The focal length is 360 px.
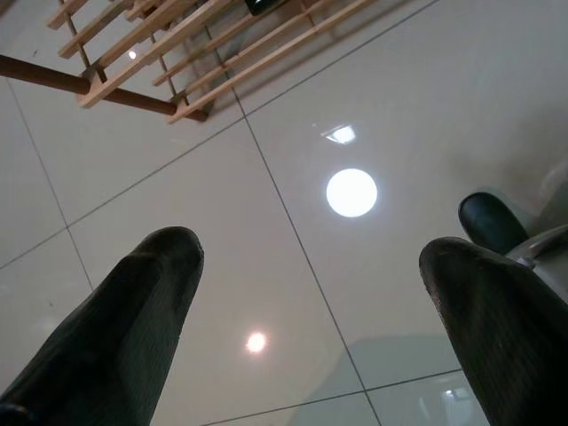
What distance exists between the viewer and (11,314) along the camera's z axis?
3.660 feet

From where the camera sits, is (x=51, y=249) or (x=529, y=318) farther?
(x=51, y=249)

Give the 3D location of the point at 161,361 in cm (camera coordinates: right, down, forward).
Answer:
(-2.6, 3.1, 7.4)

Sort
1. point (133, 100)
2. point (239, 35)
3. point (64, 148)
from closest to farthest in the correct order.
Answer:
point (133, 100) < point (239, 35) < point (64, 148)

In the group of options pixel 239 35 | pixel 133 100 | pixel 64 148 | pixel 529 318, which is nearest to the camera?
pixel 529 318

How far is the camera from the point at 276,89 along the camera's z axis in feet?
2.294

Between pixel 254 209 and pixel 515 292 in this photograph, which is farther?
pixel 254 209

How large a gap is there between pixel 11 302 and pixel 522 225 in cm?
136.4

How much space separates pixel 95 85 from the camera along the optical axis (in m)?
0.442

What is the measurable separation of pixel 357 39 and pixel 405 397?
0.656m

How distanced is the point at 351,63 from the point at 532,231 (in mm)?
417

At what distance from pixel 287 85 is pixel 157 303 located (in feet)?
2.208

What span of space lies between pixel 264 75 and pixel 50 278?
0.825 metres

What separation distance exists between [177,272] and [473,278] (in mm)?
66

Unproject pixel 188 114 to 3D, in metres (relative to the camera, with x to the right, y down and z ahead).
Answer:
(-0.196, -0.193, 0.709)

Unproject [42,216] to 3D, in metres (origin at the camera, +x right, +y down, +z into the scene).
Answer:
(-0.691, 0.011, 1.007)

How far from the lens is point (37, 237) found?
1026 mm

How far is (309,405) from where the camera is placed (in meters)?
0.744

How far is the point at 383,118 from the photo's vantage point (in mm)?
646

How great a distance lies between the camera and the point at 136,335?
6.3 cm

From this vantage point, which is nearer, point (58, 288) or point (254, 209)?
point (254, 209)

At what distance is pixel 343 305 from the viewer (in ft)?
2.322

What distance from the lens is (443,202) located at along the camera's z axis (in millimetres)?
628
